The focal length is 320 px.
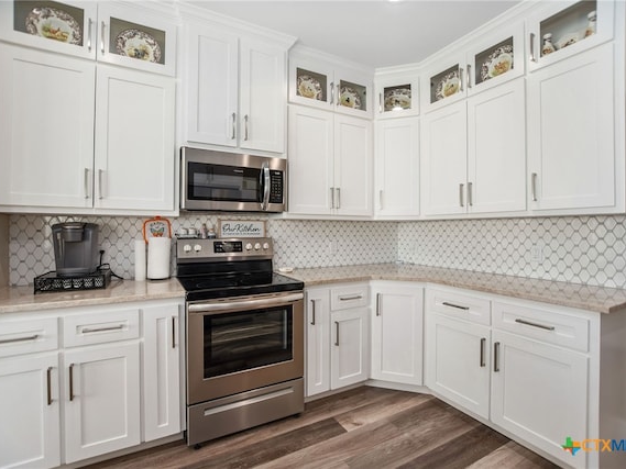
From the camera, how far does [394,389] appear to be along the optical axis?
2609mm

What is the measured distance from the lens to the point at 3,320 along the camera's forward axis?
57.4 inches

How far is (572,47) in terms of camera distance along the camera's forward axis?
187cm

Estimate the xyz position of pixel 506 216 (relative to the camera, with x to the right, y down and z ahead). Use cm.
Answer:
(133, -12, 224)

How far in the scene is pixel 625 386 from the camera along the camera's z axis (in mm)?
1752

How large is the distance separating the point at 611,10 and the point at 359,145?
5.49 ft

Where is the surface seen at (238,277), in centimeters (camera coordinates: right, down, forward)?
(-57, 32, 240)

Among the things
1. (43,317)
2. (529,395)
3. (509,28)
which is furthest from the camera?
(509,28)

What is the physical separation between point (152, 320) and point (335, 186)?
1722 mm

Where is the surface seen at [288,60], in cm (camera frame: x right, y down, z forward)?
(-20, -139, 255)

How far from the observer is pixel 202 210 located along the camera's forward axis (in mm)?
2185

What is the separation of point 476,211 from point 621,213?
80 cm

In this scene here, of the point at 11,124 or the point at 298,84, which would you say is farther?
the point at 298,84

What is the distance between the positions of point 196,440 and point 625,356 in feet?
7.90

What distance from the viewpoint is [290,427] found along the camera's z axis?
2086 mm

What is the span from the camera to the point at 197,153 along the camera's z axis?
213 cm

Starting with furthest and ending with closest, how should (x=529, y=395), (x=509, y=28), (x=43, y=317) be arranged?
(x=509, y=28)
(x=529, y=395)
(x=43, y=317)

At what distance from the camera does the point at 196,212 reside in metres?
2.42

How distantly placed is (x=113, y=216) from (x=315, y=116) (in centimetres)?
171

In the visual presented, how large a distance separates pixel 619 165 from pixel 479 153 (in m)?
0.81

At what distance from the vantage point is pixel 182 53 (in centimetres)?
212

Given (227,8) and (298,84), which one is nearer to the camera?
(227,8)

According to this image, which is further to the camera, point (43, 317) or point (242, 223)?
point (242, 223)
